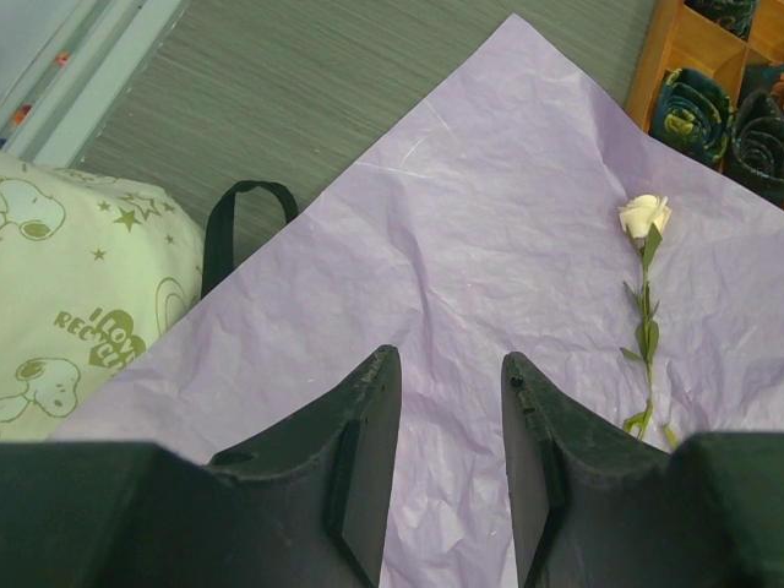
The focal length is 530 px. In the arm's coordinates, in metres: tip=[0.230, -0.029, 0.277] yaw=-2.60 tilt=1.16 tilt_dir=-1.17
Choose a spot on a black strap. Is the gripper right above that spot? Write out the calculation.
Black strap: pixel (221, 219)
Where the gripper would land: (344, 409)
Error right in the image ≈ -0.095 m
Error up in the image ≈ 0.122 m
Image right, in the arm's axes = (cos(yaw), sin(yaw)) = (cos(-2.60), sin(-2.60)) = (-0.857, -0.516)
Image up, in the arm's axes = (-sin(yaw), cos(yaw)) = (0.516, -0.857)
Move = error right * image right + error up * image up = -0.095 * (-0.857, -0.516) + 0.122 * (0.516, -0.857) = (0.144, -0.056) m
Target = tip + move = (0.230, -0.029) + (0.144, -0.056) = (0.374, -0.085) m
Length of the move = sqrt(0.144^2 + (-0.056)^2) = 0.155 m
Lined up (within 0.02 m)? 0.155 >= 0.02, so no
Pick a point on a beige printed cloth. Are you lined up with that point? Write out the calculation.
Beige printed cloth: pixel (69, 245)
Where the gripper would land: (344, 409)
Error right in the image ≈ -0.160 m
Error up in the image ≈ 0.077 m
Image right, in the arm's axes = (cos(yaw), sin(yaw)) = (cos(-2.60), sin(-2.60)) = (-0.857, -0.516)
Image up, in the arm's axes = (-sin(yaw), cos(yaw)) = (0.516, -0.857)
Move = error right * image right + error up * image up = -0.160 * (-0.857, -0.516) + 0.077 * (0.516, -0.857) = (0.177, 0.017) m
Target = tip + move = (0.230, -0.029) + (0.177, 0.017) = (0.407, -0.012) m
Length of the move = sqrt(0.177^2 + 0.017^2) = 0.178 m
Lined up (within 0.02 m)? 0.178 >= 0.02, so no
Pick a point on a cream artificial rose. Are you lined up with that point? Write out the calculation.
Cream artificial rose: pixel (646, 211)
Where the gripper would land: (344, 409)
Error right in the image ≈ 0.246 m
Error up in the image ≈ 0.173 m
Image right, in the arm's axes = (cos(yaw), sin(yaw)) = (cos(-2.60), sin(-2.60)) = (-0.857, -0.516)
Image up, in the arm's axes = (-sin(yaw), cos(yaw)) = (0.516, -0.857)
Move = error right * image right + error up * image up = 0.246 * (-0.857, -0.516) + 0.173 * (0.516, -0.857) = (-0.122, -0.275) m
Target = tip + move = (0.230, -0.029) + (-0.122, -0.275) = (0.108, -0.304) m
Length of the move = sqrt((-0.122)^2 + (-0.275)^2) = 0.301 m
Lined up (within 0.02 m)? 0.301 >= 0.02, so no
